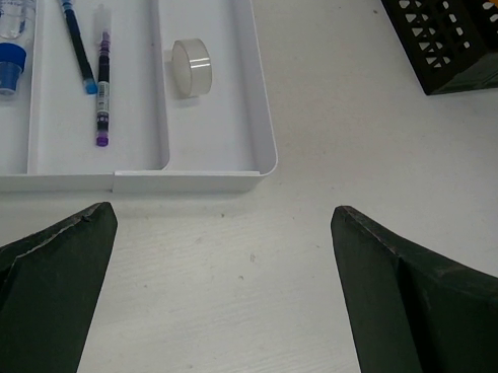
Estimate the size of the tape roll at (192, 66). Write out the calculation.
Real size ~ 4.9 cm
Opposite edges: (187, 40), (195, 96)
Apparent size = sqrt((195 - 187)**2 + (96 - 40)**2) = 57 px
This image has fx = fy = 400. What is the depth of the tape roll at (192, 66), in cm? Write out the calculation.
Depth = focal length * real size / apparent size = 400 * 4.9 / 57 = 34.4 cm
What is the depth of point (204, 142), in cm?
37.0
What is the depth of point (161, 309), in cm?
30.8
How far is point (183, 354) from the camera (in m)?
0.301
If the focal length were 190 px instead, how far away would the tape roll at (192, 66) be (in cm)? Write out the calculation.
Depth = focal length * real size / apparent size = 190 * 4.9 / 57 = 16.3 cm
